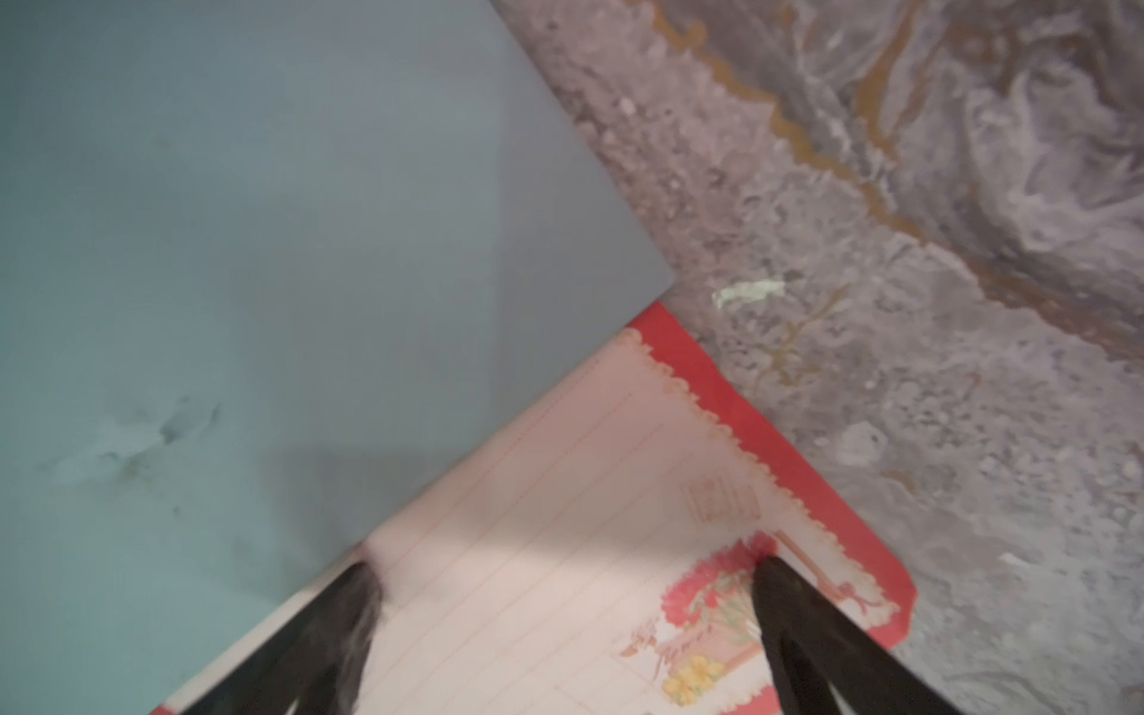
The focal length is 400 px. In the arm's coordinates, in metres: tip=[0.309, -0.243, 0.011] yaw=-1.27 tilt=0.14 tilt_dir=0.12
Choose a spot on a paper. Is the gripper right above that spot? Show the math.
Paper: pixel (566, 564)
Where the gripper would land: (567, 577)
Gap right in the image: about -0.001 m
Gap up in the image: about 0.004 m
Image right, in the arm's axes = (cos(yaw), sin(yaw)) = (cos(-1.27), sin(-1.27)) = (0.296, -0.955)
Image up, in the arm's axes = (-sin(yaw), cos(yaw)) = (0.955, 0.296)
Move = gap right * image right + gap up * image up = -0.001 * (0.296, -0.955) + 0.004 * (0.955, 0.296) = (0.004, 0.002) m
New position = tip + move = (0.309, -0.243) + (0.004, 0.002) = (0.313, -0.241) m
Length of the move = sqrt(0.004^2 + 0.002^2) = 0.004 m
Lined up (within 0.02 m)? 0.004 < 0.02, so yes
